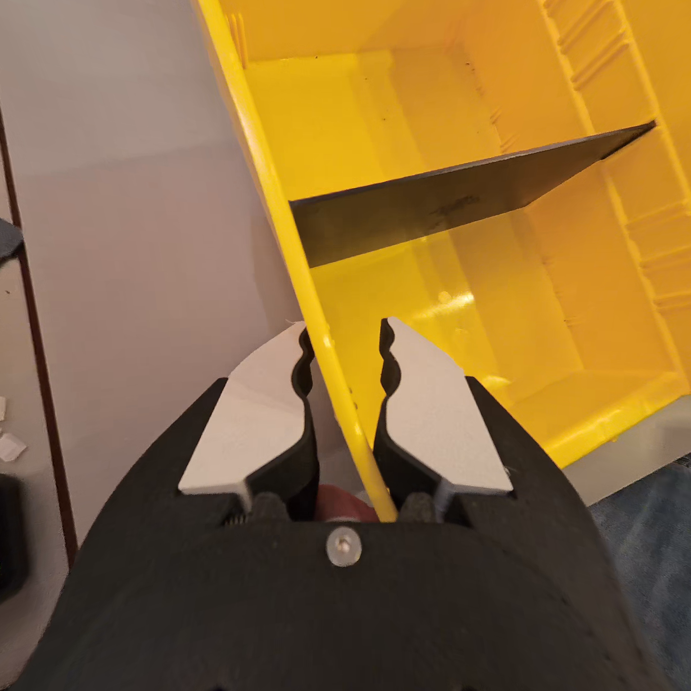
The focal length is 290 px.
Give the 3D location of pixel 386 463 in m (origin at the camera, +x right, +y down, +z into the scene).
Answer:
(0.010, 0.029, 0.071)

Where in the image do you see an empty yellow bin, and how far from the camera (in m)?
(261, 149), 0.099 m

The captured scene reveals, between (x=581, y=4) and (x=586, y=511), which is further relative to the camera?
(x=581, y=4)

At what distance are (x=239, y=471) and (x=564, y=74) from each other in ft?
0.862

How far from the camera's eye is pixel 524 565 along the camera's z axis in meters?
0.047

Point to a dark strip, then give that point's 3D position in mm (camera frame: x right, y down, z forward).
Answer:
(37, 336), at (-228, -7, 215)

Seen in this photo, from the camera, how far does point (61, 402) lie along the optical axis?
0.199m

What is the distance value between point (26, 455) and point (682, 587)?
49.7cm

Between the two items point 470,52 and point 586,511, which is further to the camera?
point 470,52

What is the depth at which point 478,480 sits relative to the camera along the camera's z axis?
0.063 metres

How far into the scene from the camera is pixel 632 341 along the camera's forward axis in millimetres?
185

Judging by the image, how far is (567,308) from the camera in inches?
8.33

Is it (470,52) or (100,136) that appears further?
(100,136)

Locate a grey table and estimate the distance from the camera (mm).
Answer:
(131, 224), 233 mm

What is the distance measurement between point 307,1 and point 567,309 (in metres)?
0.247

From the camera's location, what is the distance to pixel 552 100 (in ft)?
0.586

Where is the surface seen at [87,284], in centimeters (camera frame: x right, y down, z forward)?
(-19.4, -4.6, 21.9)

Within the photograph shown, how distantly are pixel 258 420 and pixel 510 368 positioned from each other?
189mm

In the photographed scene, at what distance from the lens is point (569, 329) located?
215 millimetres

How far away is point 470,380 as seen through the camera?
0.297 ft
